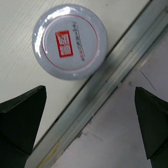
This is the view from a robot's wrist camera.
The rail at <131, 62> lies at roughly 228 mm from the camera.
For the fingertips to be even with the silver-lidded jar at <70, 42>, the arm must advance 16 mm.
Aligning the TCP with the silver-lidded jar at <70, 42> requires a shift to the left.
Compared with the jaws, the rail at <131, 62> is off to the right.
